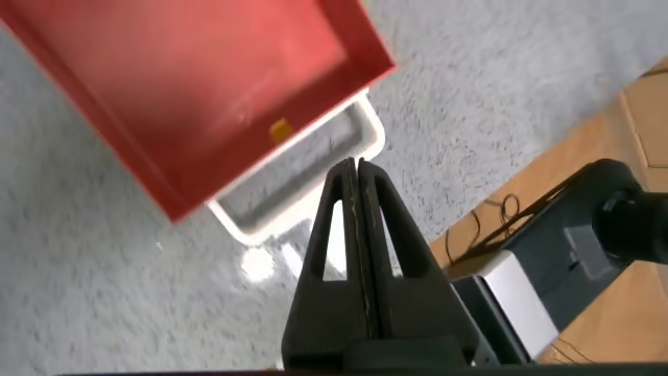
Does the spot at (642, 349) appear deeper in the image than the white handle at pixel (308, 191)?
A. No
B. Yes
B. Yes

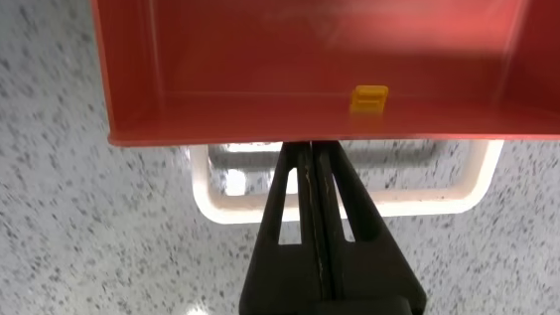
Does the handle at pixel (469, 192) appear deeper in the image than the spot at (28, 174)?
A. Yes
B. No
A. Yes

